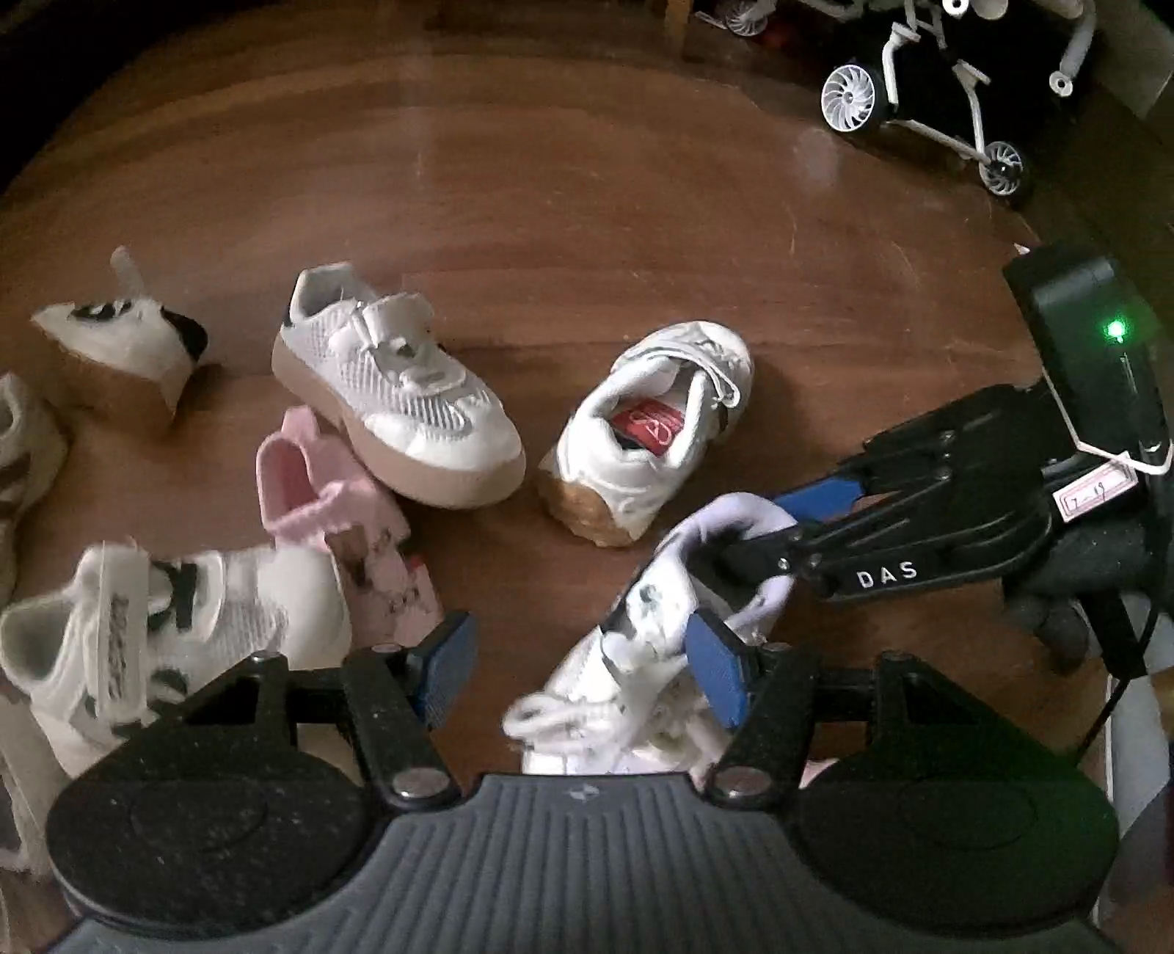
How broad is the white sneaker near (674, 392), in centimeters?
Approximately 5.7 centimeters.
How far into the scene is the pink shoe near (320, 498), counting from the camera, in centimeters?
Roughly 21.3 centimeters.
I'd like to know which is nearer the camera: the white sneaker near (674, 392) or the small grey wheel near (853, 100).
It's the white sneaker.
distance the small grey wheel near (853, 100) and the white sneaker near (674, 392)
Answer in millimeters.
Just about 684 millimeters.
